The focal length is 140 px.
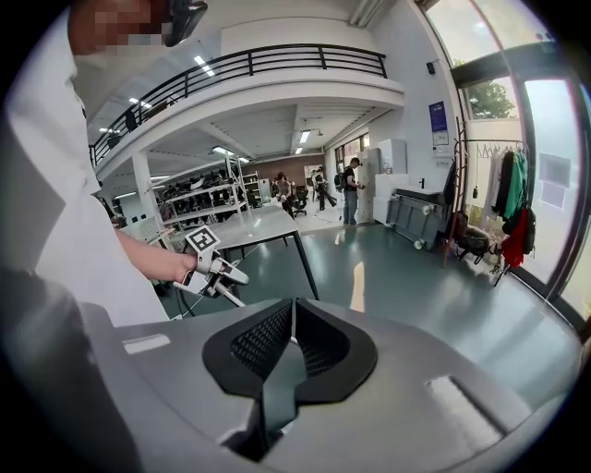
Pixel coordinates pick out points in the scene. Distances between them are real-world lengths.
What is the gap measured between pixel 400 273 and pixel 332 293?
813mm

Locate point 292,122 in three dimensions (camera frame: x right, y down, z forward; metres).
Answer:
(-0.058, -2.899, 3.132)

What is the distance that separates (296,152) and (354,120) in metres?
2.366

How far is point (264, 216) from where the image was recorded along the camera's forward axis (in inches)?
55.77

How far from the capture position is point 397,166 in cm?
217.0

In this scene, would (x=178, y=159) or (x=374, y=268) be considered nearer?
(x=374, y=268)

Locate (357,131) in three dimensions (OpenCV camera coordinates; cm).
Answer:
(192.9, -307.6, 351.4)

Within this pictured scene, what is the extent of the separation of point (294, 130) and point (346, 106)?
1.577m

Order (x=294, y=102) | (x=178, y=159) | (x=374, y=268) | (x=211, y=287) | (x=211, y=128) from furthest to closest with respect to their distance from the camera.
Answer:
(x=178, y=159) > (x=211, y=128) > (x=294, y=102) > (x=374, y=268) > (x=211, y=287)

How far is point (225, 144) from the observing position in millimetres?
3762

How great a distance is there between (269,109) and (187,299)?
3.586 metres

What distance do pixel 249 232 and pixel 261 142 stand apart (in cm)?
472.8

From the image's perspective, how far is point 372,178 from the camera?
2760 millimetres

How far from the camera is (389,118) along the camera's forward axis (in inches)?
84.63

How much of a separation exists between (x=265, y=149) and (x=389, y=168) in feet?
14.302

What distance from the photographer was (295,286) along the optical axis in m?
1.430

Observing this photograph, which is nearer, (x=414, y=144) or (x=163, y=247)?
(x=163, y=247)

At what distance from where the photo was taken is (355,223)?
3.405 metres

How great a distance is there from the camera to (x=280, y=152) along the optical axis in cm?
493.5

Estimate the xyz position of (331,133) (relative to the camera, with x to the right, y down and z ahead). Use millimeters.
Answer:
(1314, -3477, 4234)

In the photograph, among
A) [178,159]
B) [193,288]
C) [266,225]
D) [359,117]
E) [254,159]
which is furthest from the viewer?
[254,159]

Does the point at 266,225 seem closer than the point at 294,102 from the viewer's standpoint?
Yes

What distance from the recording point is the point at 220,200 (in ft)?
9.392
